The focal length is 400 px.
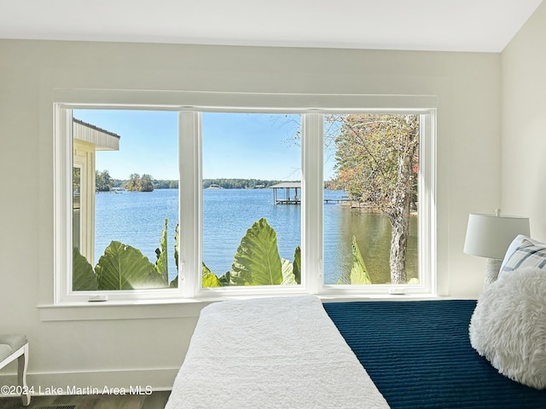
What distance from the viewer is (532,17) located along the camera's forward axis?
2.53 meters

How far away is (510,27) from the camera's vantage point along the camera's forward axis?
263 centimetres

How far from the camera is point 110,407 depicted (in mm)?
2543

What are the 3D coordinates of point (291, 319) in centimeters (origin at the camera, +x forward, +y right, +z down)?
(177, 8, 51)

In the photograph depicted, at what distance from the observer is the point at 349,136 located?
9.62ft

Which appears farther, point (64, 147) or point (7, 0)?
point (64, 147)

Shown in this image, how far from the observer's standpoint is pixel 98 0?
2330mm

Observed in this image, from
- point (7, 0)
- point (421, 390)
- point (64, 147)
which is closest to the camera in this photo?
point (421, 390)

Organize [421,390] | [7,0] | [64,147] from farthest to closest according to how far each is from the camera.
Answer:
1. [64,147]
2. [7,0]
3. [421,390]

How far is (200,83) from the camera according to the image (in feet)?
8.89

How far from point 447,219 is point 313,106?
1.24 metres

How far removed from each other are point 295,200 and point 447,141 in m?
1.16

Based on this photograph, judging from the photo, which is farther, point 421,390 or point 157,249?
point 157,249

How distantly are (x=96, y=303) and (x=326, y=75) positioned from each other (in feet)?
7.26

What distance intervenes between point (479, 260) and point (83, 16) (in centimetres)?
310

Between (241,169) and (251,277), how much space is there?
0.79 metres

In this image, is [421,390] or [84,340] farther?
[84,340]

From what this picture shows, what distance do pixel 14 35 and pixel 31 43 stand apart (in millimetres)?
107

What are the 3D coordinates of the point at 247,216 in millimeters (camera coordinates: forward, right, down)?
(2910, -183, 90)

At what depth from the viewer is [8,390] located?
2662mm

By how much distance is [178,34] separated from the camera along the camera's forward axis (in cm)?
261

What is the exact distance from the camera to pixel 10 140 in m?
2.63

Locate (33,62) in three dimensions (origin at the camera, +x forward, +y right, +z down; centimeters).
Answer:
(263, -157, -93)
